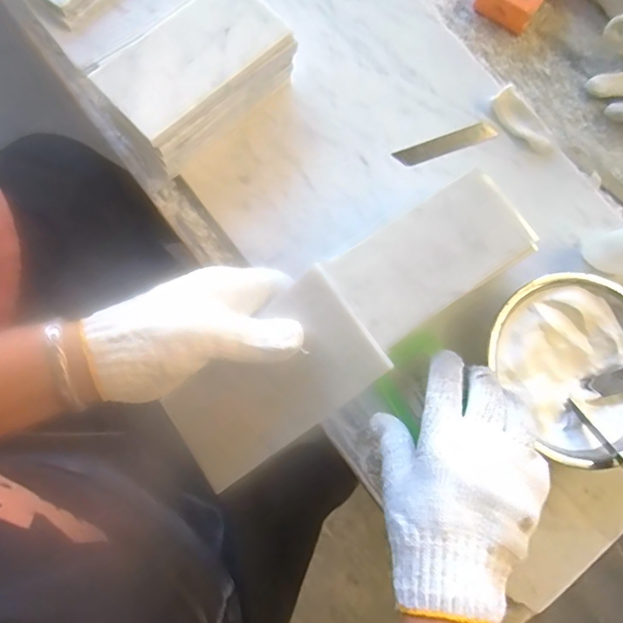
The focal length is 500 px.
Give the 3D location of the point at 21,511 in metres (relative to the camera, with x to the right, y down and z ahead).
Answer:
(-0.143, 0.099, 0.245)

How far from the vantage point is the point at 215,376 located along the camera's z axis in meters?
0.314

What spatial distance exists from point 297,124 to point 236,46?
8.4cm

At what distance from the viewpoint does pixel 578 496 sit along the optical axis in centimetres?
41.2

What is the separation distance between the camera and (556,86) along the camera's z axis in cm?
50.6

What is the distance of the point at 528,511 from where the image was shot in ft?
0.998

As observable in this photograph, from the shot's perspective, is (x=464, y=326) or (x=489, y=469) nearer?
(x=489, y=469)

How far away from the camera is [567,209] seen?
0.459 metres

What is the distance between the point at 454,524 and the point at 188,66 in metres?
0.392

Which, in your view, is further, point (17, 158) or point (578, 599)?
point (578, 599)

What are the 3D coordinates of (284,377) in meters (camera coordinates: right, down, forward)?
(-0.016, 0.041, 0.306)

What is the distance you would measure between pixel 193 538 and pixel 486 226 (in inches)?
14.23

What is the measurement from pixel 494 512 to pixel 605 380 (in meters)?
0.187

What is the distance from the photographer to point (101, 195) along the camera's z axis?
18.12 inches

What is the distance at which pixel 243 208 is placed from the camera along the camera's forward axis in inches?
18.07

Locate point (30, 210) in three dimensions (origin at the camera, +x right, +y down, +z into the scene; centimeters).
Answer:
(-24.9, -9.0, 44.1)

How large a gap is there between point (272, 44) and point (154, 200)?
0.173 m

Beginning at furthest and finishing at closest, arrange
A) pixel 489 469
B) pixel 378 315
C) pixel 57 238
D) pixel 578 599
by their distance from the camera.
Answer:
pixel 578 599, pixel 57 238, pixel 378 315, pixel 489 469

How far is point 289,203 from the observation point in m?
0.460

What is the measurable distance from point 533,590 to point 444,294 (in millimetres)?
249

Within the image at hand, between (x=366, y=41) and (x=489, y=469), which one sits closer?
(x=489, y=469)

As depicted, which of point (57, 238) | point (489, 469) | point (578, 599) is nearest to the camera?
point (489, 469)

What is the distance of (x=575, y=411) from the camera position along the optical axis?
408mm
